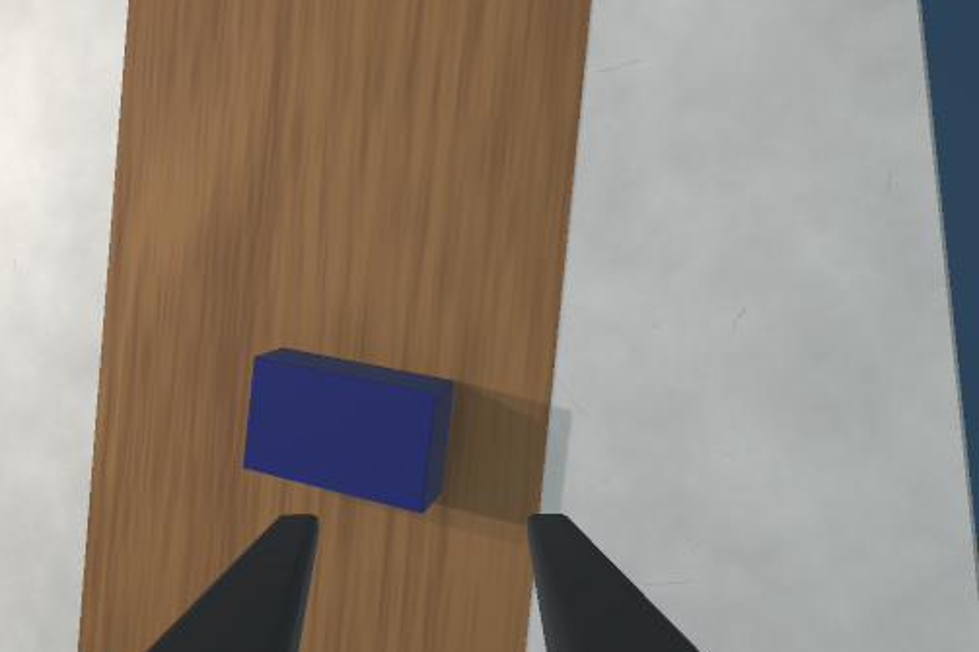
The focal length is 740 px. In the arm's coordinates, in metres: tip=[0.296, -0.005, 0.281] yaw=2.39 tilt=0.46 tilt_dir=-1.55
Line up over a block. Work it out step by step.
Block: pixel (349, 427)
Where the gripper would land: (586, 334)
Gap right in the picture ≈ -0.111 m
Gap up in the picture ≈ -0.046 m
Picture right, in the arm's axes = (cos(yaw), sin(yaw)) = (cos(2.39), sin(2.39)) = (-0.731, 0.683)
Picture up, in the arm's axes = (-sin(yaw), cos(yaw)) = (-0.683, -0.731)
Move = gap right · picture right + gap up · picture up = -0.111 · (-0.731, 0.683) + (-0.046) · (-0.683, -0.731) = (0.113, -0.042) m
Target = tip + move = (0.296, -0.005) + (0.113, -0.042) = (0.409, -0.047) m
Length of the move = √(0.113² + (-0.042)²) = 0.121 m
Lined up before the move (within 0.02 m)? 0.121 ≥ 0.02, so no
